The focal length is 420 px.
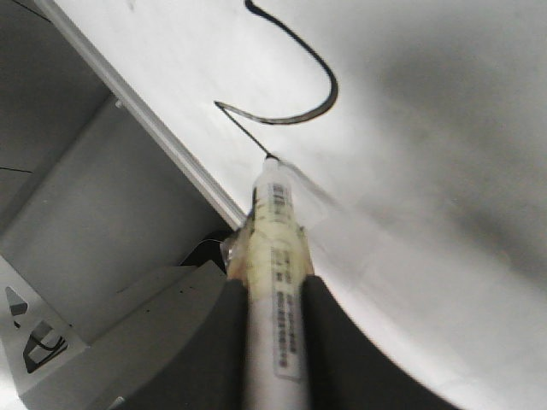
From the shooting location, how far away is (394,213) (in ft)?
0.47

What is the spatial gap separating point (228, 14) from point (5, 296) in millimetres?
468

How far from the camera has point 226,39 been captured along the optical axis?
0.16 m

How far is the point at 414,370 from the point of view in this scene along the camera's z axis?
0.20 m

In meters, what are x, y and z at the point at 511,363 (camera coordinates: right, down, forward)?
(0.078, 0.056, 0.141)

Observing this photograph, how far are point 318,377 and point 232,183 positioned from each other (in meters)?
0.16

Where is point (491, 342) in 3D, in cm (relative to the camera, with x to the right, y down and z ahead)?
(7.2, 4.9, 14.3)

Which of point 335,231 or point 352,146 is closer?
point 352,146

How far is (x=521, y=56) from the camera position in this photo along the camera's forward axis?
0.08 meters

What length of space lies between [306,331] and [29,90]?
1.19m

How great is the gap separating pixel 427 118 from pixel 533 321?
0.07 m

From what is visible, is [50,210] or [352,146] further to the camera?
[50,210]

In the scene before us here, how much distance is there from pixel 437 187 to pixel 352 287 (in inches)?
3.63

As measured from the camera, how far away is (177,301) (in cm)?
79.9

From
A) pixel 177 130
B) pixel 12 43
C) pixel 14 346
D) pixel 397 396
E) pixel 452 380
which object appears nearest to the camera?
pixel 397 396

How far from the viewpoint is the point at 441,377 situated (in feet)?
0.61

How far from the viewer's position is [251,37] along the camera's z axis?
0.484 feet

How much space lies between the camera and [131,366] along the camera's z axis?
2.054ft

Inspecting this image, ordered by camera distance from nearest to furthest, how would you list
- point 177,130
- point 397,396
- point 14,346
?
point 397,396
point 177,130
point 14,346

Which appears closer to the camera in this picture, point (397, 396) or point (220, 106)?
point (397, 396)

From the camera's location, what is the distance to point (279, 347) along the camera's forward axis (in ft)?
0.30

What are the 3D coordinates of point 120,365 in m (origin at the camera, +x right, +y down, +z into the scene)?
(-0.230, 0.247, 0.618)

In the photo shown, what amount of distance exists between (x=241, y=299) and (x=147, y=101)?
0.19 metres
